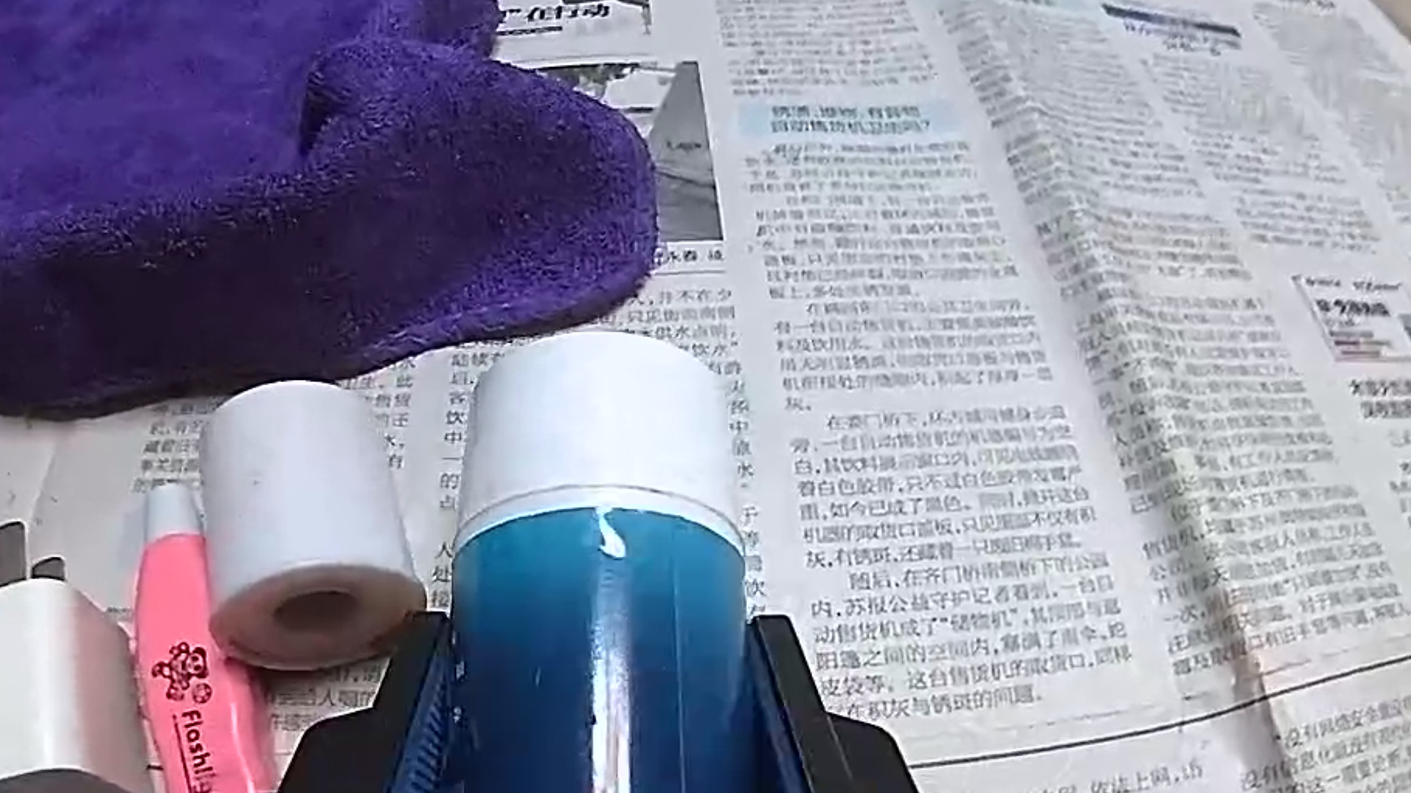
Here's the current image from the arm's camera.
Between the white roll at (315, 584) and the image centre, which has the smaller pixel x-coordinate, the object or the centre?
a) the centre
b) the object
b

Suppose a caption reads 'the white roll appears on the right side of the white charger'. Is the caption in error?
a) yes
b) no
b

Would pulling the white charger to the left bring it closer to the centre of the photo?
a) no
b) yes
a

